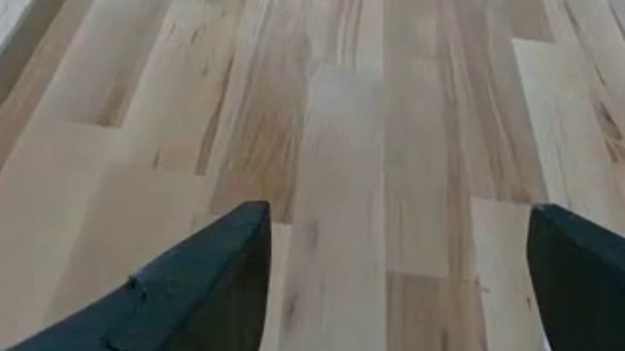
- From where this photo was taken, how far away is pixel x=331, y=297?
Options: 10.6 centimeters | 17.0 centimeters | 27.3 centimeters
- 27.3 centimeters
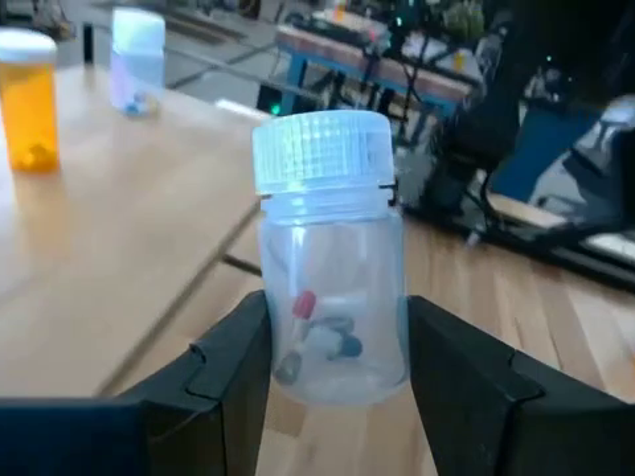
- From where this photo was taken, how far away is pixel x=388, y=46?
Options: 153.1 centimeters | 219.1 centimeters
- 153.1 centimeters
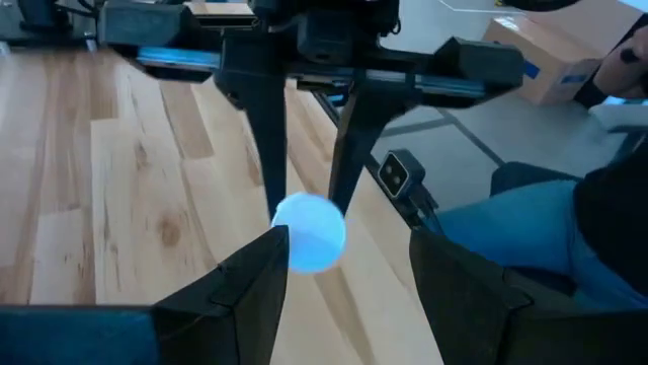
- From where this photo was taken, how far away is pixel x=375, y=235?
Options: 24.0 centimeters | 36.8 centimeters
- 36.8 centimeters
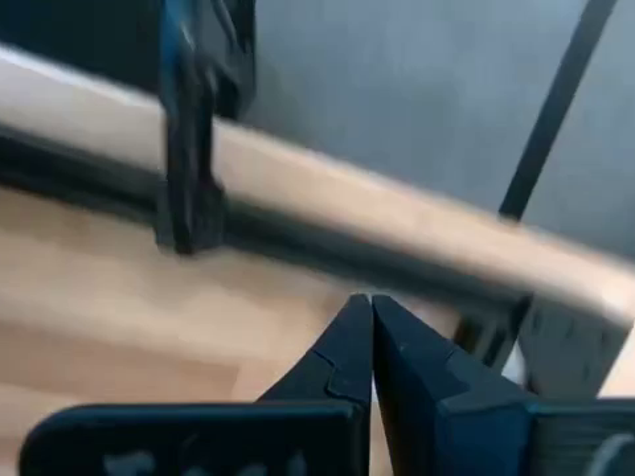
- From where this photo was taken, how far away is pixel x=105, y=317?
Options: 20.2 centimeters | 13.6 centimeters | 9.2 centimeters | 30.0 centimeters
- 20.2 centimeters
